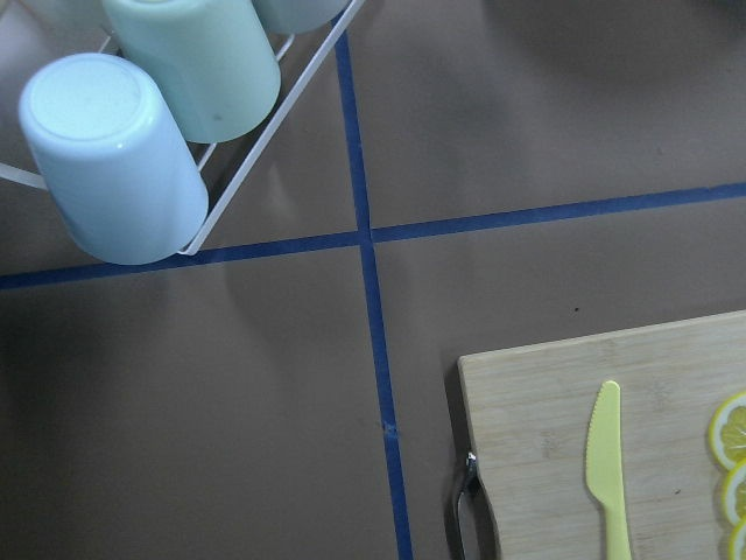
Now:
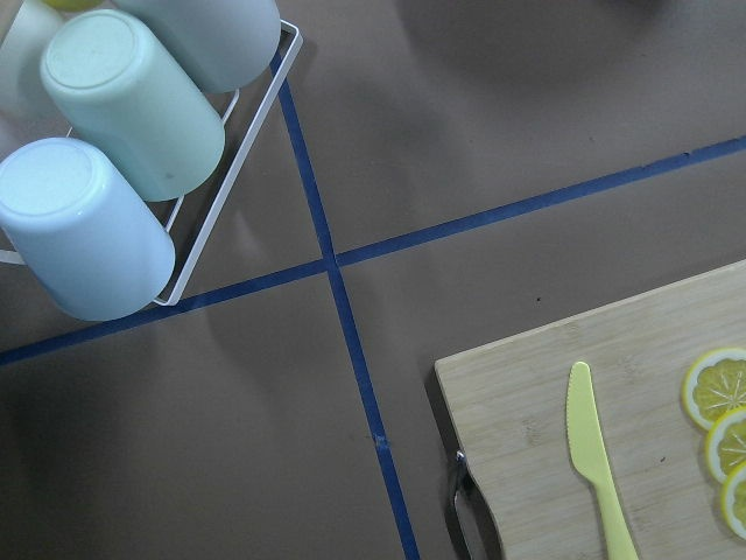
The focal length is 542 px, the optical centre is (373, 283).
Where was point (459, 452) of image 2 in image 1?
[471, 453]
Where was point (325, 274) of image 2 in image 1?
[357, 248]
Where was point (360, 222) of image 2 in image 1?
[403, 198]
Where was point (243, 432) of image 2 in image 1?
[246, 399]
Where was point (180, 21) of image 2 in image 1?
out of view
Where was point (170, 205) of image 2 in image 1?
[203, 147]
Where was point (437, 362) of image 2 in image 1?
[462, 358]
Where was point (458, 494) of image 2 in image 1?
[462, 495]
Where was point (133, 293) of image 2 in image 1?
[158, 239]
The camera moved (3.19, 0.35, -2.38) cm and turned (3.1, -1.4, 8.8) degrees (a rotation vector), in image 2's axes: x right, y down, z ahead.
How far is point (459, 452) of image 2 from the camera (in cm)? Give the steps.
In image 1: (471, 453)
Lens distortion: small
Corrected for the turn = (471, 453) rotated by (-3.1, 1.4, -8.8) degrees = (514, 468)
Shift in x = 514 - 459 = 55 px
Pixels from centre = 514 - 373 = 141 px
Depth = (focal length * move right - pixels from centre * move ahead) / shift = (542 * 3.19 - 141 * (-2.38)) / 55 = (1728.98 - (-335.58)) / 55 = 2064.56 / 55 = 37.5 cm
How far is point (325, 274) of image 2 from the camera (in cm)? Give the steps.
In image 1: (357, 248)
Lens distortion: small
Corrected for the turn = (357, 248) rotated by (-3.1, 1.4, -8.8) degrees = (367, 279)
Shift in x = 367 - 325 = 42 px
Pixels from centre = 367 - 373 = -6 px
Depth = (focal length * move right - pixels from centre * move ahead) / shift = (542 * 3.19 - (-6) * (-2.38)) / 42 = (1728.98 - 14.28) / 42 = 1714.7 / 42 = 40.8 cm
